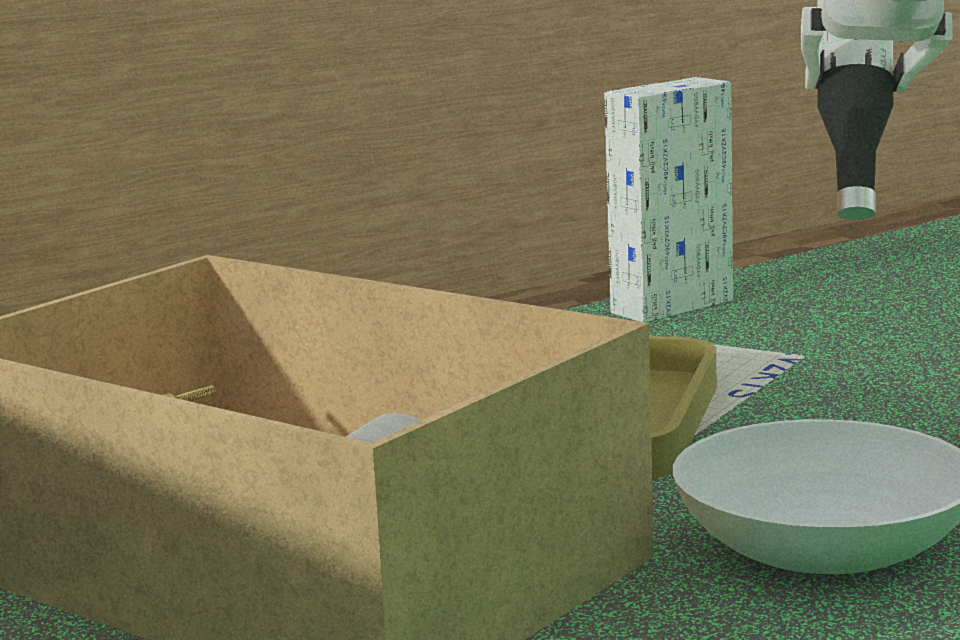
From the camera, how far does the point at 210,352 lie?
3.392 feet

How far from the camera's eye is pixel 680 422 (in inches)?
39.29

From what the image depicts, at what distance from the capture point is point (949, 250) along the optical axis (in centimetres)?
144.4

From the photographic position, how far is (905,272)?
1384 millimetres

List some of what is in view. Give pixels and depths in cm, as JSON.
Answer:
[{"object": "bowl", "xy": [822, 492], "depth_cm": 92.7}]

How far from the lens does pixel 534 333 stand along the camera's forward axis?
887mm

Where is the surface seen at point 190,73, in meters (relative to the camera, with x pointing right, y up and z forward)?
(-0.635, 0.541, 3.919)

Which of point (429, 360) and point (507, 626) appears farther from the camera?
point (429, 360)

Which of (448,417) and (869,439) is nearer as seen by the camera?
(448,417)

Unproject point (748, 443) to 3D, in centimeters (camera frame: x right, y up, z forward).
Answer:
(14.1, -6.5, 93.5)

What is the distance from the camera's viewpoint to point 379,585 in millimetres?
715

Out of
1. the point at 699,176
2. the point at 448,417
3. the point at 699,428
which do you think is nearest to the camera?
the point at 448,417

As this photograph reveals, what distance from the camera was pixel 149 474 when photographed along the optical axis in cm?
78.8

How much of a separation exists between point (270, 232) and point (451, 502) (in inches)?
134.14

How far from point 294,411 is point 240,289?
7.6 centimetres

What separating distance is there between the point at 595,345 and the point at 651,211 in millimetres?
461

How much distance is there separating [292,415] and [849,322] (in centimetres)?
44.7

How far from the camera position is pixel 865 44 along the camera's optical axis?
142.5 cm
